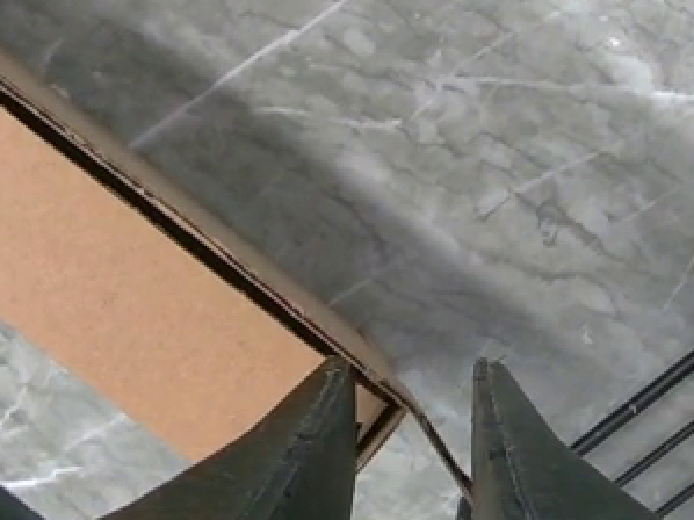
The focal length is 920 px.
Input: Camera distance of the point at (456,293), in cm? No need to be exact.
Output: 28 cm.
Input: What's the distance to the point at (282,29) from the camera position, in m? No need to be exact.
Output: 0.28 m.
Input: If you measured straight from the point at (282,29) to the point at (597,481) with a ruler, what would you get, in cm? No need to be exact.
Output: 21 cm.
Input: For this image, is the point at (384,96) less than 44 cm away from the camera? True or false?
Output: True.
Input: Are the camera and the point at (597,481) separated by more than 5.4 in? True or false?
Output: False.
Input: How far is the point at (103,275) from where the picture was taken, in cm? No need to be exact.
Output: 16 cm.
